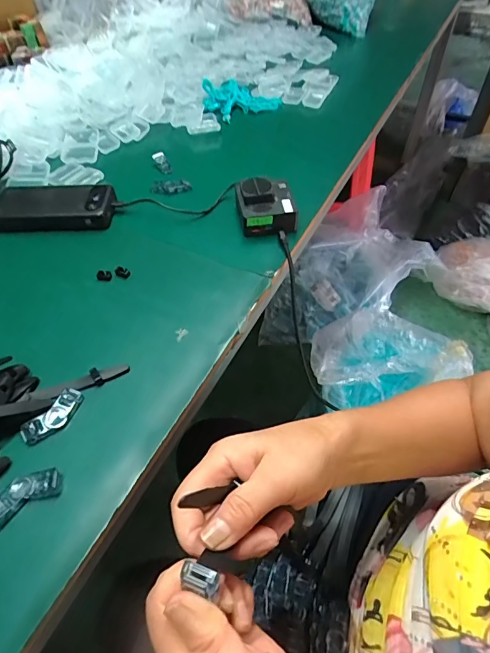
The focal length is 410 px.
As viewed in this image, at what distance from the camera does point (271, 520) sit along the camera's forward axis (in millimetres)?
250

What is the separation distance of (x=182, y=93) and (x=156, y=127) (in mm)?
122

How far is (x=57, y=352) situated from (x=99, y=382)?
7.6 centimetres

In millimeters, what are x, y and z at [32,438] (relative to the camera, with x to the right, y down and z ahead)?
(-193, 101, 367)

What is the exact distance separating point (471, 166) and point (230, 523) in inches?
58.97

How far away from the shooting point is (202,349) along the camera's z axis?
42.7cm

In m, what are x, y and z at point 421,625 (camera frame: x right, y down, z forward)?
(0.122, 0.207, 0.281)

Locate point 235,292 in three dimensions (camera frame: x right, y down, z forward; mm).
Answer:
(-11, -40, 480)

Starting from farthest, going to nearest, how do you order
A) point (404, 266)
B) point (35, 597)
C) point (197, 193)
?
point (404, 266)
point (197, 193)
point (35, 597)

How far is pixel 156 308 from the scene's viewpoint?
0.469 m

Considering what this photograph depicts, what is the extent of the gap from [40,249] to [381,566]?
53.0 centimetres

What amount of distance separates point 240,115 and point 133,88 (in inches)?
8.42

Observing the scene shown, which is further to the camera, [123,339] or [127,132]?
[127,132]

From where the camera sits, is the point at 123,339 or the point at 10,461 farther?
the point at 123,339

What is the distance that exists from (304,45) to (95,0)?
0.538 meters

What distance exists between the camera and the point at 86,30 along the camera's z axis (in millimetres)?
991

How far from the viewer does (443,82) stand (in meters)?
1.513

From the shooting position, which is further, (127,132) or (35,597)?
(127,132)

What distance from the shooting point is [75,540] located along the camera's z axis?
321 millimetres

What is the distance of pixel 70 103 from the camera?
741 mm

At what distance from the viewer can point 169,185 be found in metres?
0.601

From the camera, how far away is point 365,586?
1.206 ft

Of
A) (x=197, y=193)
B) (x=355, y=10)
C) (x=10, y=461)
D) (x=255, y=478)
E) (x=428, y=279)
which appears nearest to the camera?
(x=255, y=478)
